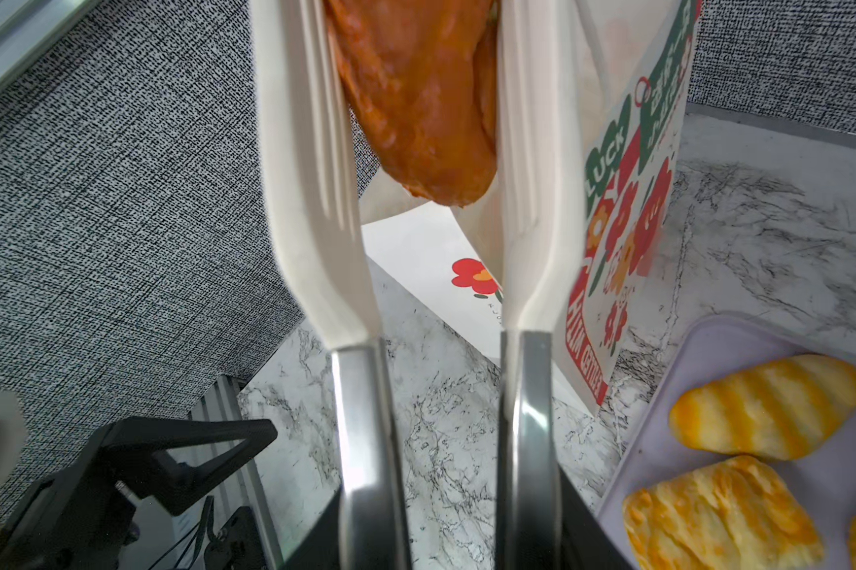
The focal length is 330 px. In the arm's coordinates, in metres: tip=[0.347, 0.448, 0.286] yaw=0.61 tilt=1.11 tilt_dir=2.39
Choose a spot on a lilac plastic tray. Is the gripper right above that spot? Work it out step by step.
Lilac plastic tray: pixel (839, 482)
Going straight down, the gripper lands at: (455, 451)
Error right in the image ≈ 0.183 m
Error up in the image ≈ -0.002 m
Image right, in the arm's axes = (cos(yaw), sin(yaw)) = (cos(0.61), sin(0.61)) = (0.820, 0.573)
Image up, in the arm's axes = (-sin(yaw), cos(yaw)) = (-0.573, 0.820)
Move = error right × image right + error up × image up = 0.183 × (0.820, 0.573) + (-0.002) × (-0.573, 0.820) = (0.151, 0.103) m
Target = tip + move = (0.347, 0.448) + (0.151, 0.103) = (0.498, 0.551) m
Length of the move = √(0.151² + 0.103²) = 0.183 m
Lined up (within 0.02 m)? 0.183 ≥ 0.02, so no
